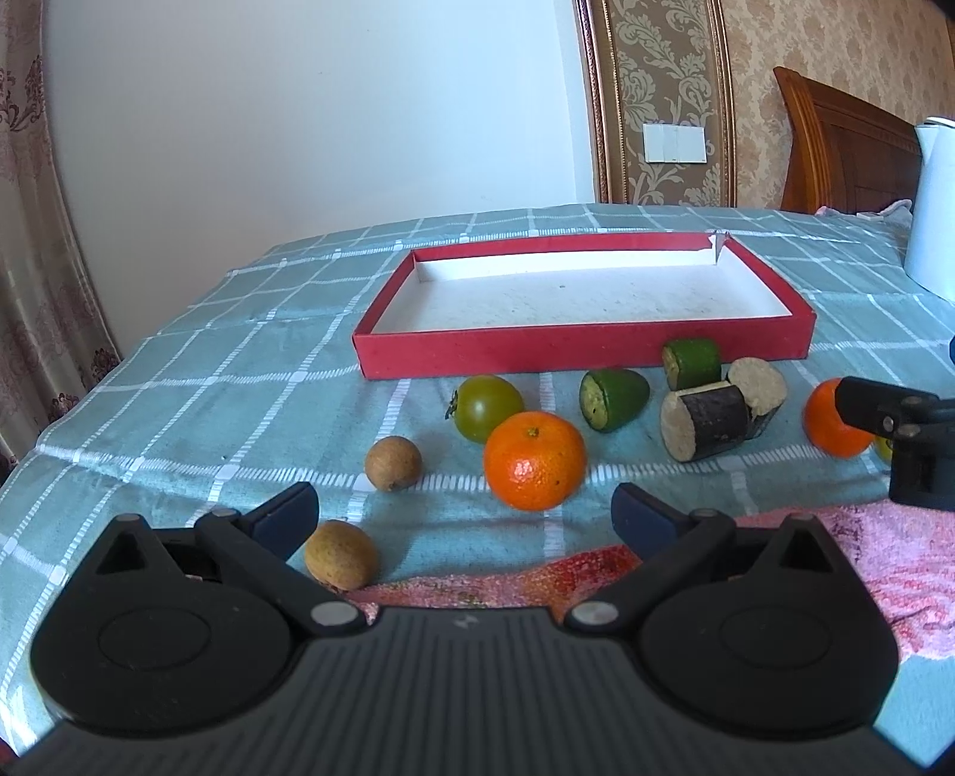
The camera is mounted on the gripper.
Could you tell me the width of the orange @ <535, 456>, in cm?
4 cm
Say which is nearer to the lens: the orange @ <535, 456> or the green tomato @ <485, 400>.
The orange.
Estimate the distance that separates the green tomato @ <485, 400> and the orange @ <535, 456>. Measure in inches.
They're about 2 in apart.
